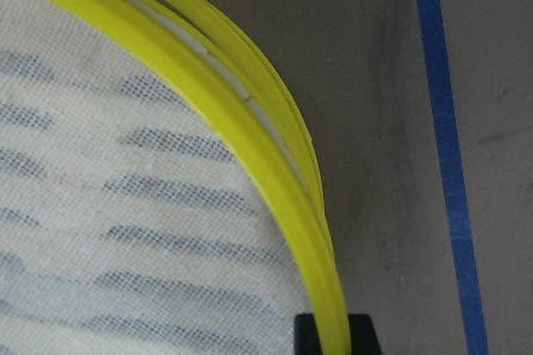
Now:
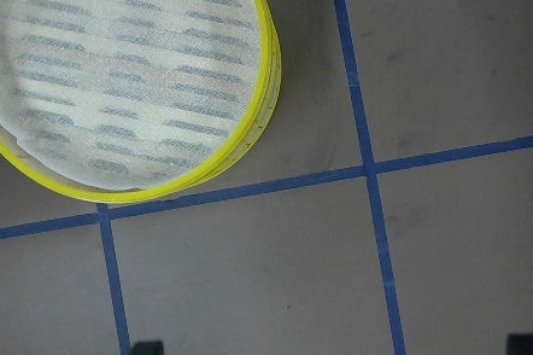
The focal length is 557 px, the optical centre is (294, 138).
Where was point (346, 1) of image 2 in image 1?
[452, 74]
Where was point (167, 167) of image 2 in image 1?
out of view
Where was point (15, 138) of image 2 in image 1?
out of view
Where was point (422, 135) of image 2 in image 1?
out of view
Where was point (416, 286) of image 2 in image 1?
out of view
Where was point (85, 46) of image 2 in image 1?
out of view
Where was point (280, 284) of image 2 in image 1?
out of view
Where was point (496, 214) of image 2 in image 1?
out of view
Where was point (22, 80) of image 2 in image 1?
out of view
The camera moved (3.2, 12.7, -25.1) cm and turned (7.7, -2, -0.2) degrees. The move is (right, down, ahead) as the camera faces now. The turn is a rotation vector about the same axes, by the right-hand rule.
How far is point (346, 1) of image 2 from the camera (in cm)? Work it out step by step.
Same point in image 1: (452, 74)
Lens distortion: small
With the camera's turn undone = (452, 74) rotated by (-7.7, 2, 0.2) degrees = (472, 149)
Shift in y = 149 - 1 = 148 px
Pixels from centre = 149 - 138 = 11 px
Depth = (focal length · move down - pixels from centre · move ahead) / shift = (557 · 12.7 - 11 · (-25.1)) / 148 = (7073.9 - (-276.1)) / 148 = 7350 / 148 = 49.7 cm
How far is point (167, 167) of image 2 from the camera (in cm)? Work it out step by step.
Same point in image 1: out of view, so can't triangulate
Depth ≈ 42.0 cm
